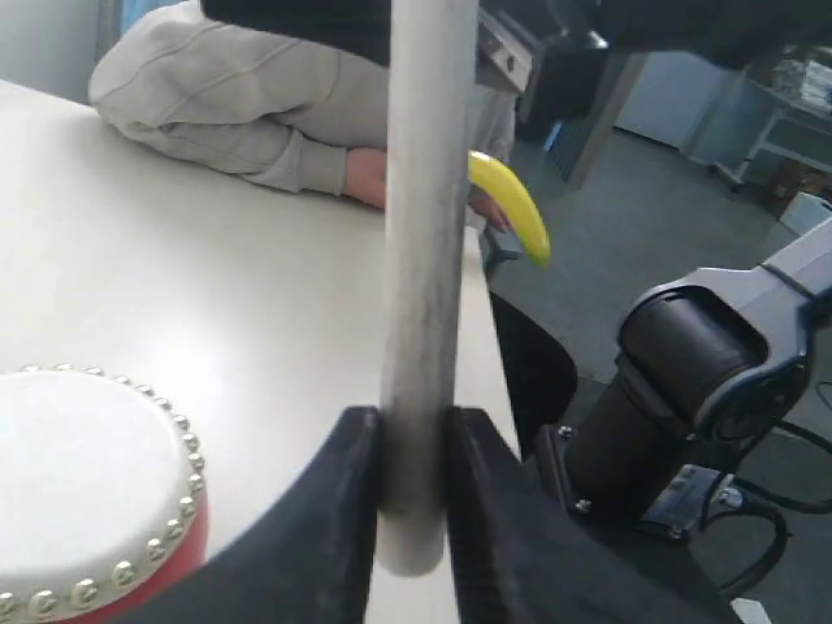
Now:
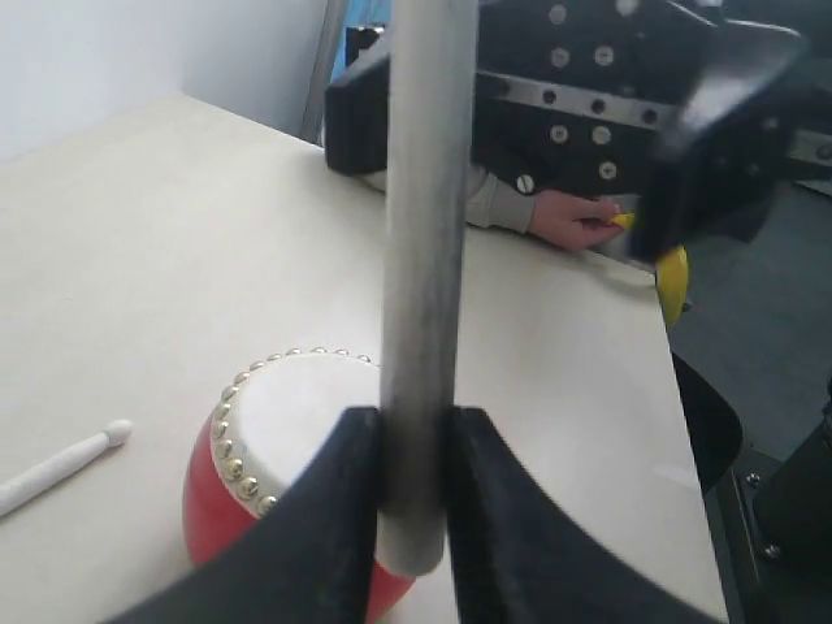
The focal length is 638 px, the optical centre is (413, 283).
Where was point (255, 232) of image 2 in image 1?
[0, 214]
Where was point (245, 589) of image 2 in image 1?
on the gripper
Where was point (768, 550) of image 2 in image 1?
[579, 504]
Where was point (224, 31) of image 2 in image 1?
out of view
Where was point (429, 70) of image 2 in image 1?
moved
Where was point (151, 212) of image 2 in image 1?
out of view
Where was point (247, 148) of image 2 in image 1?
out of view
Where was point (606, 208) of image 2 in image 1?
hidden
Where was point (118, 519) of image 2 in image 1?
out of view
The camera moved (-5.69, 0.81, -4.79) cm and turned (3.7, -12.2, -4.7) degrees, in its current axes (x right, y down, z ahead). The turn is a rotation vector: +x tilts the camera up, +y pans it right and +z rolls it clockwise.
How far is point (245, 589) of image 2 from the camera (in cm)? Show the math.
In image 1: it moves with the camera, so can't triangulate
Estimated depth ≈ 6.3 cm
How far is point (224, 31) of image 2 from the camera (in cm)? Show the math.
In image 1: out of view, so can't triangulate
Estimated depth ≈ 94.7 cm
